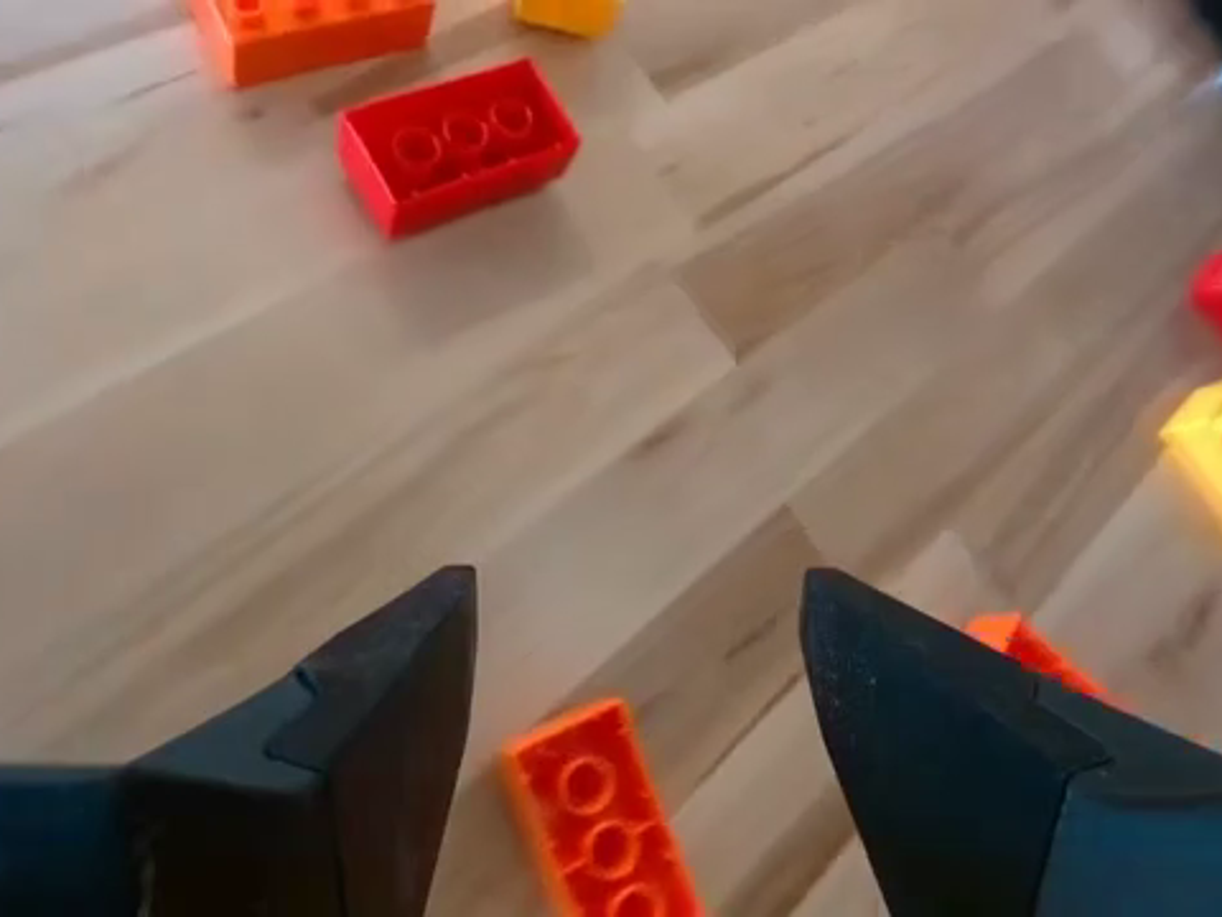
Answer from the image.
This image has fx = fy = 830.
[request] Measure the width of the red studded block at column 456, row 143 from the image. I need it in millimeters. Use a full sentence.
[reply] The physical width of the red studded block at column 456, row 143 comes out to 35 millimeters.
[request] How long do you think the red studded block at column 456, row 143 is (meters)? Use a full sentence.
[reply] The real-world length of the red studded block at column 456, row 143 comes to approximately 0.068 meters.
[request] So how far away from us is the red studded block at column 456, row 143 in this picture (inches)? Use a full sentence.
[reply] Along the camera's viewing axis, the red studded block at column 456, row 143 is 9.4 inches out.
